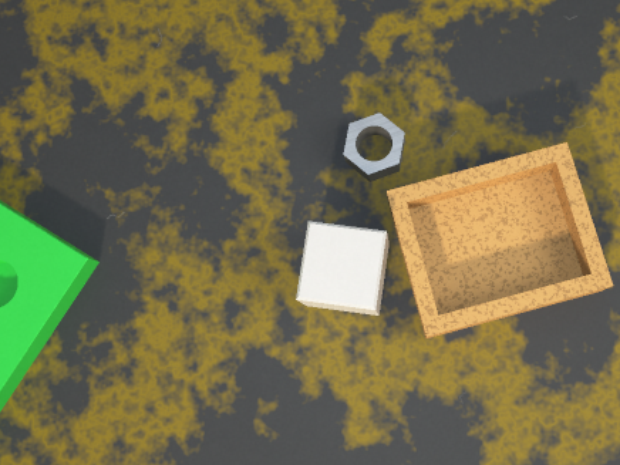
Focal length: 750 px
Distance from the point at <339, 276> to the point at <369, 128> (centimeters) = 8
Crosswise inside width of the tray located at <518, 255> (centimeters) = 5
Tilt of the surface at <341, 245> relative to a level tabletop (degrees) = 0
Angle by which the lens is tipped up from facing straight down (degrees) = 13
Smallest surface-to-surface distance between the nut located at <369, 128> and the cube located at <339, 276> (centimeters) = 3
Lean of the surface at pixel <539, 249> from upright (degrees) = 90
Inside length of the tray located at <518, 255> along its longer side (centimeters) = 7
